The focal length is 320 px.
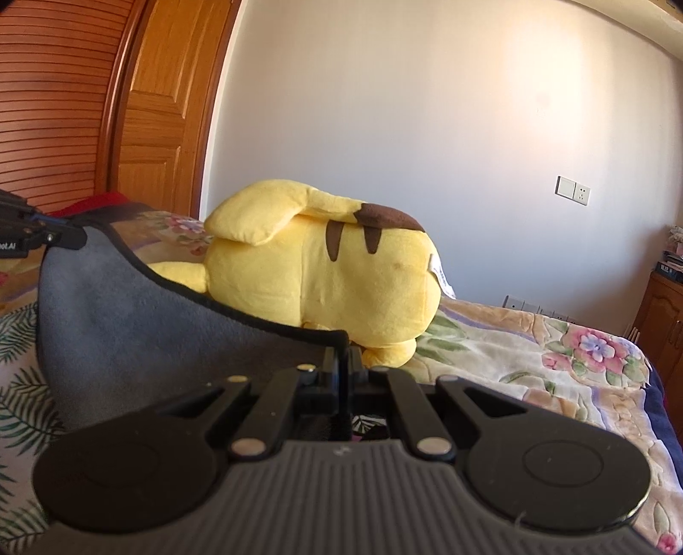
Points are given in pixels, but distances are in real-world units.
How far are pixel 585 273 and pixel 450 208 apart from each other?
28.72 inches

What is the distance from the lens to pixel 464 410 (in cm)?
6.7

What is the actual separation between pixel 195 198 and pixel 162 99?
2.145ft

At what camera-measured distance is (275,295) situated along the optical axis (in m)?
0.452

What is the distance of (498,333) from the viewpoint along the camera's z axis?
0.582 m

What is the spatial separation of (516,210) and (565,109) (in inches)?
22.22

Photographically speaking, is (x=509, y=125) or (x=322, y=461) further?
(x=509, y=125)

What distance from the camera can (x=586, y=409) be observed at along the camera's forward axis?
1.222 ft

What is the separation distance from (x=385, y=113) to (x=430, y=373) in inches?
49.88

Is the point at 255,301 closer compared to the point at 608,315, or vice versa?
the point at 255,301

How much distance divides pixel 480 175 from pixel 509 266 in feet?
1.405

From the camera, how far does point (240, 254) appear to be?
455mm

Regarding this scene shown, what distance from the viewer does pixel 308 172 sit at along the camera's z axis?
1528 millimetres

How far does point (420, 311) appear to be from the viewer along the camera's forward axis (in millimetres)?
419

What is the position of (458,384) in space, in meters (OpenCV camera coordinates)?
(0.032, 0.029, 0.080)

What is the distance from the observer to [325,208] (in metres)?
0.457

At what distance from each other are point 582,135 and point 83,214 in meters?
1.864

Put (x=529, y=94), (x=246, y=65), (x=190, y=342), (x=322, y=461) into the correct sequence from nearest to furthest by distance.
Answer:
1. (x=322, y=461)
2. (x=190, y=342)
3. (x=529, y=94)
4. (x=246, y=65)

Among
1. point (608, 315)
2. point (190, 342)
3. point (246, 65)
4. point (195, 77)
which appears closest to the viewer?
point (190, 342)

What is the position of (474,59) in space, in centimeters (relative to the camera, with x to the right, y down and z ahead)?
(60.0, -100.7, 109.3)

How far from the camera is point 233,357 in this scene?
16.3 centimetres

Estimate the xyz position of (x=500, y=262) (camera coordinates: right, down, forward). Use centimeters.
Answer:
(71.3, -8.0, 131.2)

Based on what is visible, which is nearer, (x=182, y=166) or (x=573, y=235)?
(x=573, y=235)
